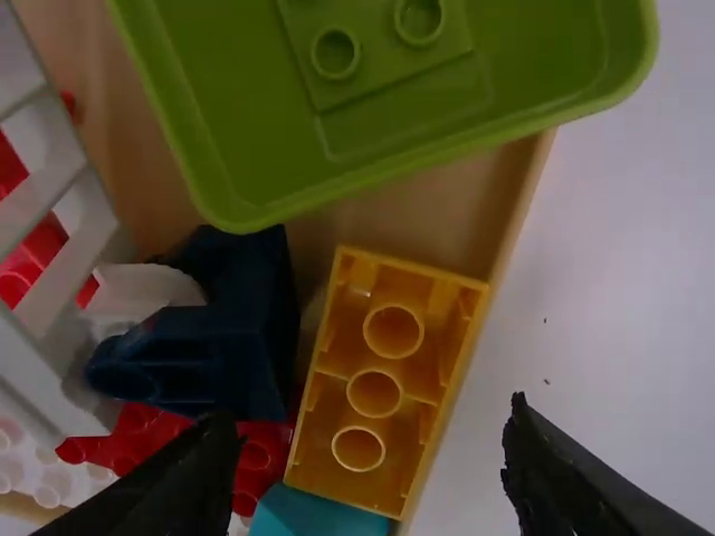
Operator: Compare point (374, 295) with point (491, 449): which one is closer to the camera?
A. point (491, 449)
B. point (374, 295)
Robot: B
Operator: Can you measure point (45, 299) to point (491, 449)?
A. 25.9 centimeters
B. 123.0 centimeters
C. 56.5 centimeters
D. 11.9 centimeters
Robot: D
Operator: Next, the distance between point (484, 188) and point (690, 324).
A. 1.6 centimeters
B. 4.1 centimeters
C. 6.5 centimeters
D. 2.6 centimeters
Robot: C
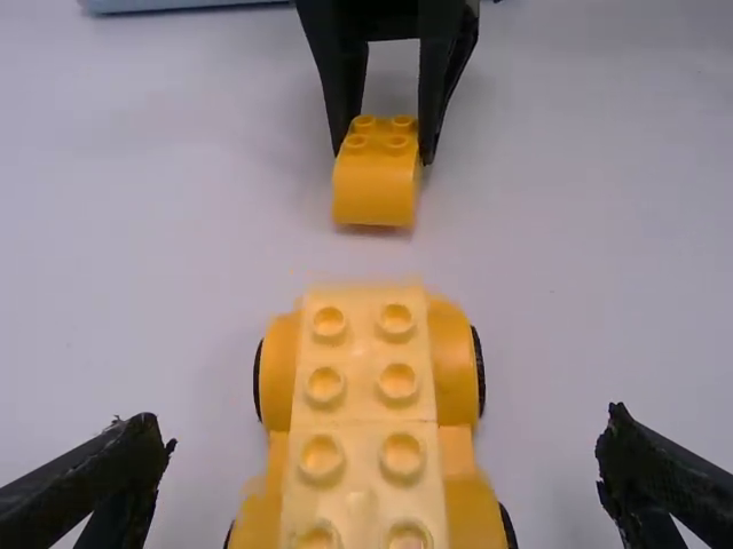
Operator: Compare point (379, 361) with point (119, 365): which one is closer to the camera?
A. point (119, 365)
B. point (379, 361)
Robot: B
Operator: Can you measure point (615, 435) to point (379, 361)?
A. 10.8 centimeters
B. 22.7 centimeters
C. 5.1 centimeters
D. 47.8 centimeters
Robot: C
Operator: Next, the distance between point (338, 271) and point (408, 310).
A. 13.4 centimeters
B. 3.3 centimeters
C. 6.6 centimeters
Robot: C
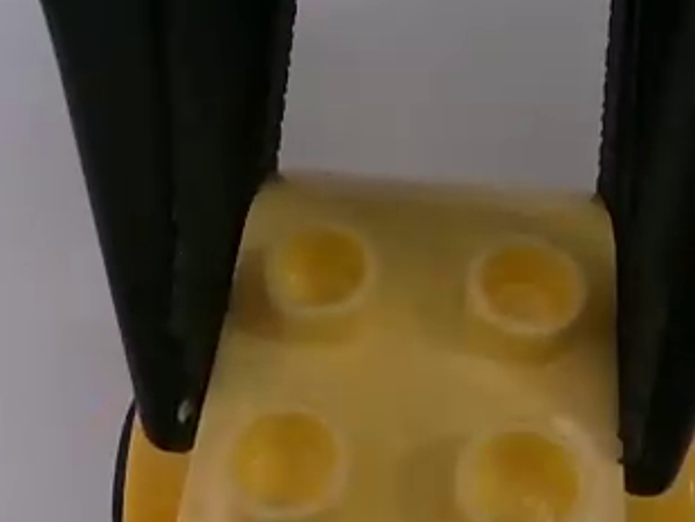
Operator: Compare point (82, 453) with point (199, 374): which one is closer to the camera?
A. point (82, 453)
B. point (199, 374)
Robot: B
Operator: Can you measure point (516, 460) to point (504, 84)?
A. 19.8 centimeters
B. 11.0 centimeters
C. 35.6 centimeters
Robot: B
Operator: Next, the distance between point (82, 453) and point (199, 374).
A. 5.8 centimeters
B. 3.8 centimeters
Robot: A
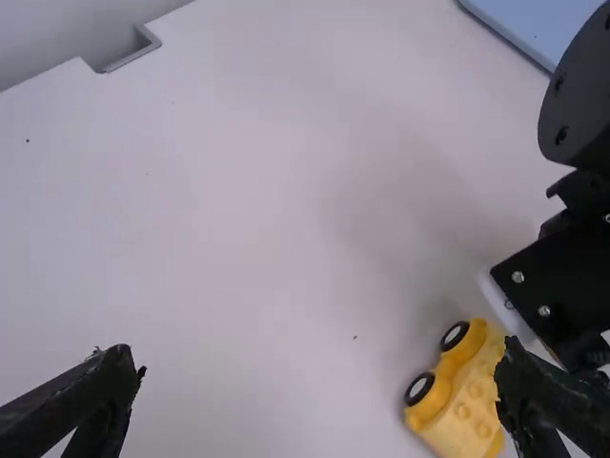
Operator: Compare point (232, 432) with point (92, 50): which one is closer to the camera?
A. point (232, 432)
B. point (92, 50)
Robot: A
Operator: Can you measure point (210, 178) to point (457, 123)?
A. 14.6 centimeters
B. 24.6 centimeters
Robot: B
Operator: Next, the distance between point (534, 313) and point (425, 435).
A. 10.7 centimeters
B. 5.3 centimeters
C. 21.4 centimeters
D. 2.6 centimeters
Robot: A
